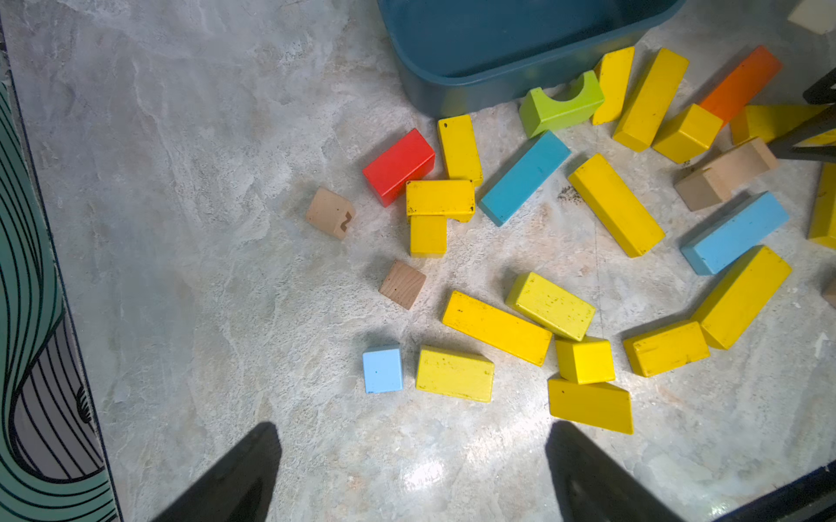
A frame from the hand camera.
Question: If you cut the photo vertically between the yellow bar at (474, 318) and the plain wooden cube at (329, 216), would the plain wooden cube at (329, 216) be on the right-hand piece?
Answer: no

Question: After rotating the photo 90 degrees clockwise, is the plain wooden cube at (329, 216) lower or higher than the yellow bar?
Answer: higher

